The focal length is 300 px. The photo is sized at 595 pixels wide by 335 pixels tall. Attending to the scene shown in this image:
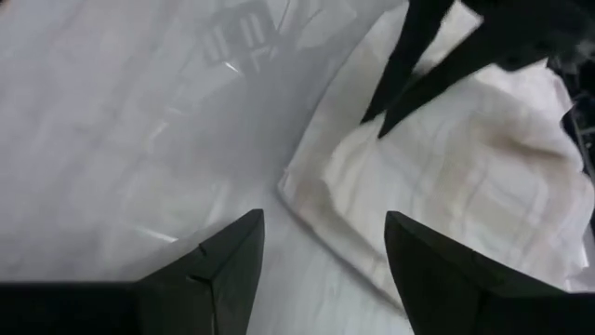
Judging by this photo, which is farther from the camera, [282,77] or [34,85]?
[282,77]

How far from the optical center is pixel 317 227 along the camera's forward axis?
0.136 m

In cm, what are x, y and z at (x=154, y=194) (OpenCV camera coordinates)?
(-4.8, 0.8, 10.0)

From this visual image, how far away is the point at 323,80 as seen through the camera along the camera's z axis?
0.170 metres

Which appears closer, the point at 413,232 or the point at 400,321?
the point at 413,232

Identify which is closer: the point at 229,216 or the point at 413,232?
the point at 413,232

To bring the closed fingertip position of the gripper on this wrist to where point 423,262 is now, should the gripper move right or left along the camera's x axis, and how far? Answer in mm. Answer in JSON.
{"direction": "right", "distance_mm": 22}

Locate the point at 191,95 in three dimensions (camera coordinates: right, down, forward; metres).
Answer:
(-0.042, -0.029, 0.118)

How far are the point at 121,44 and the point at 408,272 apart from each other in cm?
12.2

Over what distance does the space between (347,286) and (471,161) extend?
117mm

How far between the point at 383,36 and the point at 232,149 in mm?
160

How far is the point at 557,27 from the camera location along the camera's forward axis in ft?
0.344

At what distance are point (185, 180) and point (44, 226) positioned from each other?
4.1 cm

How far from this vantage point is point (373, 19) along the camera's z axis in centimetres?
22.4

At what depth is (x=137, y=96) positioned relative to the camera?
10.5 cm

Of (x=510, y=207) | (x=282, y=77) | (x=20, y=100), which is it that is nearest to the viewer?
(x=20, y=100)

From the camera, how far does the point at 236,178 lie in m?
0.120

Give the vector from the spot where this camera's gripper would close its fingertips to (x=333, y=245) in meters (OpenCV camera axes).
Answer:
(0.005, 0.017, 0.030)

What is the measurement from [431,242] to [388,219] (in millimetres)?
25

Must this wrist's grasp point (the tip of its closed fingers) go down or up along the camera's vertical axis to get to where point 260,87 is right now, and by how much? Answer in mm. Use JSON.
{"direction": "up", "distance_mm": 57}

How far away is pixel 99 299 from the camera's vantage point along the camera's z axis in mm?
35

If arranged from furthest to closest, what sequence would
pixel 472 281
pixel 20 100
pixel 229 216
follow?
pixel 229 216 → pixel 20 100 → pixel 472 281

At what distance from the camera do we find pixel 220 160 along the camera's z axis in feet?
0.388

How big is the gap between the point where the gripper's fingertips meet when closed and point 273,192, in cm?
3.1

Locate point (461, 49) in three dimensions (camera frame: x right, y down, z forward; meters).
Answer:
(0.065, -0.048, 0.120)

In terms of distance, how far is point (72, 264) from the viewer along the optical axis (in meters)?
0.082

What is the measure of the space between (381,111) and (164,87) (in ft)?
0.305
